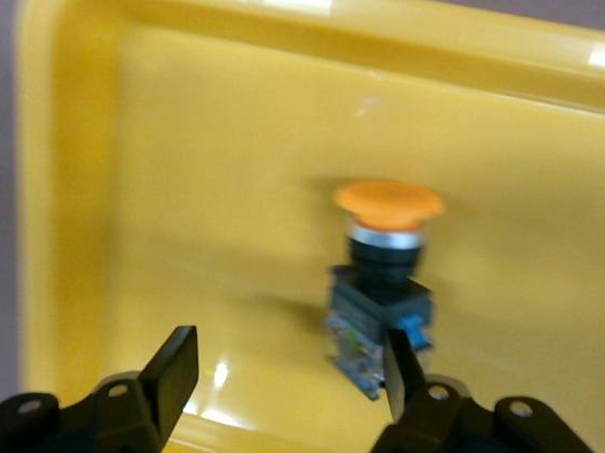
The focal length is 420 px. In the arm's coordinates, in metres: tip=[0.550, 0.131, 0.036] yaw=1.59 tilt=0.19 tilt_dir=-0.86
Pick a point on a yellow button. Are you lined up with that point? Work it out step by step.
Yellow button: at (383, 285)
Where the gripper would land: (310, 300)
Offset right in the image ~ 0.034 m
Offset up in the image ~ 0.023 m
Image right, in the arm's axes = (cos(yaw), sin(yaw)) = (cos(1.59), sin(1.59)) = (-0.019, 1.000)
Image up, in the arm's axes = (-sin(yaw), cos(yaw)) = (-1.000, -0.019)
Move = offset right * image right + offset up * image up = 0.034 * (-0.019, 1.000) + 0.023 * (-1.000, -0.019) = (-0.024, 0.034) m
Goal = tip + move = (0.550, 0.131) + (-0.024, 0.034) = (0.526, 0.165) m
Length of the move = sqrt((-0.024)**2 + 0.034**2) = 0.042 m
Lined up (within 0.02 m)? 0.042 >= 0.02, so no
